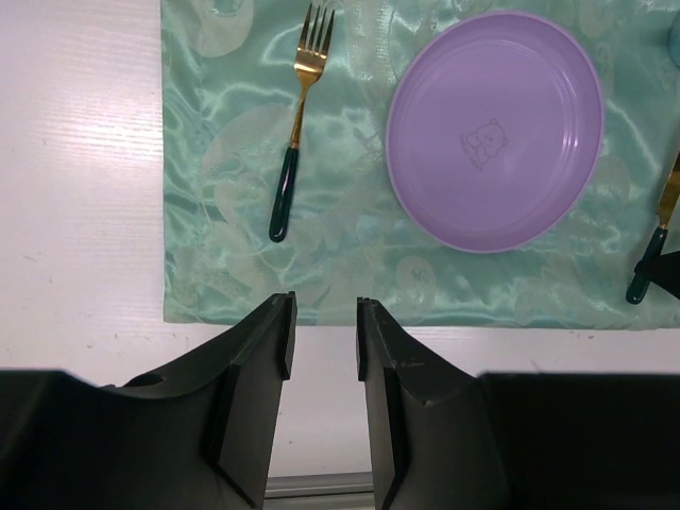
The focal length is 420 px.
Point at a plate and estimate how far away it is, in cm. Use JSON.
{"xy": [496, 117], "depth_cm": 36.9}
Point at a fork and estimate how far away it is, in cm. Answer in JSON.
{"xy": [312, 53], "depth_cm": 33.3}
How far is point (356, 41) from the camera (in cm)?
33.5
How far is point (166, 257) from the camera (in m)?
0.362
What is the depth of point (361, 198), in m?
0.373
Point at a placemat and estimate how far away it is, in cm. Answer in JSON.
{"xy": [353, 244], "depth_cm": 38.3}
